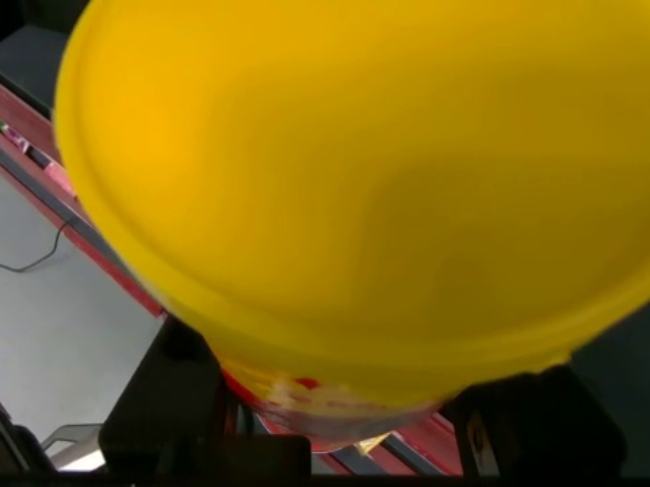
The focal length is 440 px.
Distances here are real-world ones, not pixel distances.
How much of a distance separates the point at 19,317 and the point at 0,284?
141mm

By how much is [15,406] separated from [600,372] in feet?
4.619

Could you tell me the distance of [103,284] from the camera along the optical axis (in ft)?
4.226

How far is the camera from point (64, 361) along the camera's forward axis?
3.973 ft

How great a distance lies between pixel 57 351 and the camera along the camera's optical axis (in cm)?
122.4

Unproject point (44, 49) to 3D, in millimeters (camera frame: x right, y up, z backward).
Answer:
(-284, 197, -429)

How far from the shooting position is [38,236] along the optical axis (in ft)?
4.476

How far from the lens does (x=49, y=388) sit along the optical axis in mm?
1185

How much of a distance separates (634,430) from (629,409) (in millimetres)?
11

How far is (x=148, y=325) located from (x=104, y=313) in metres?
0.144

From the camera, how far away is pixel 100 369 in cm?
119.7

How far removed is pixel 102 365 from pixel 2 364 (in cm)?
30.6

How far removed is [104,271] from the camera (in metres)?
1.300

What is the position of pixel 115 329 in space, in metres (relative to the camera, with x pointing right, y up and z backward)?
(-0.600, -0.247, -1.234)

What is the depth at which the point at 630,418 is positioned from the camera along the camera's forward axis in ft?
0.842

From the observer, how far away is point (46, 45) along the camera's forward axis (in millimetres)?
433

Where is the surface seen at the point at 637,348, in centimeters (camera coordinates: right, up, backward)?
(18.7, -6.3, -27.7)
